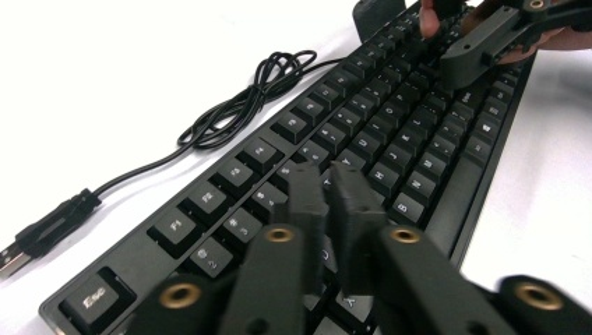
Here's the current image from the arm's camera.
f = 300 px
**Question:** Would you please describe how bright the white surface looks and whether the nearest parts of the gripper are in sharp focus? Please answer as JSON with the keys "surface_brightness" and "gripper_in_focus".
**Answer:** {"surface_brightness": "bright", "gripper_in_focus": false}

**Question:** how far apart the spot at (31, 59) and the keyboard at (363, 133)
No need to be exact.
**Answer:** 237 mm

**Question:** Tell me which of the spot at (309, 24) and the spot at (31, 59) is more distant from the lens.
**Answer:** The spot at (309, 24)

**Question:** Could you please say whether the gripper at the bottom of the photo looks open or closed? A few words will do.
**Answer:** Closed, or nearly closed

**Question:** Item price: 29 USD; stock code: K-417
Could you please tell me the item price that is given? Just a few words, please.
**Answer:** 29 USD

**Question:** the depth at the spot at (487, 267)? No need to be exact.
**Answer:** 163 mm

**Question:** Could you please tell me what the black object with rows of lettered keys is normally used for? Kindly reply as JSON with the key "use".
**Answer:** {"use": "typing text and commands into a computer"}

